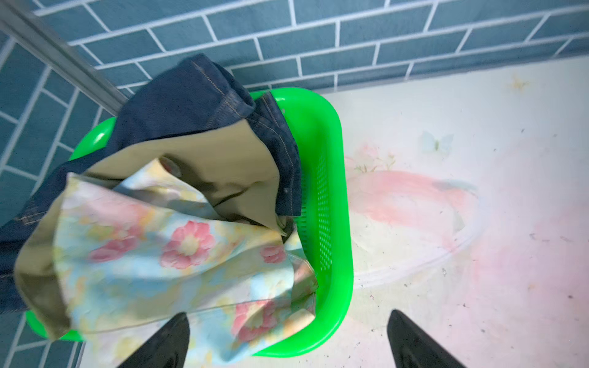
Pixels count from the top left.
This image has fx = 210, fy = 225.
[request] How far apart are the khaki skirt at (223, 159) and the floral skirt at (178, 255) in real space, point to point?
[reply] 0.105 meters
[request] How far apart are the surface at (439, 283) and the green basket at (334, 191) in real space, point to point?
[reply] 0.180 meters
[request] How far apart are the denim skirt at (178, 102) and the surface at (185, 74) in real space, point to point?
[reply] 0.027 meters
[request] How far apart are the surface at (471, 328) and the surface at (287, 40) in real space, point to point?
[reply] 0.423 meters
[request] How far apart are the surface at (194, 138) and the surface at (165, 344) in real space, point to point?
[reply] 0.189 meters
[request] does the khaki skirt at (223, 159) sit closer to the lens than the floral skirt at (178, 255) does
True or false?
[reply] False
